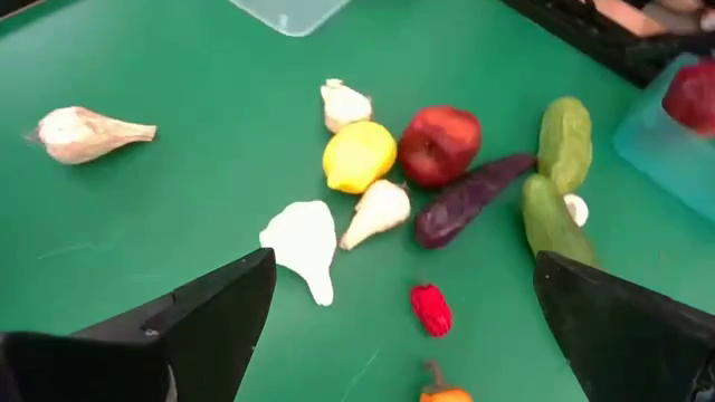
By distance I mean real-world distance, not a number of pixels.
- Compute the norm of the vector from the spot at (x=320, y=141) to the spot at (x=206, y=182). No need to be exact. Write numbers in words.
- Four inches
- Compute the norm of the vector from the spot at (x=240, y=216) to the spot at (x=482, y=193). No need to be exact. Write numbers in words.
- Eight inches
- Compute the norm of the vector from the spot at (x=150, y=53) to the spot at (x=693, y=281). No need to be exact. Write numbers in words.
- Twenty-three inches
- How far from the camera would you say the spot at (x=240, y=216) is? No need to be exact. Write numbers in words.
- Eleven inches
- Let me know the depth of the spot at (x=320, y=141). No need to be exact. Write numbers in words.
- Thirteen inches
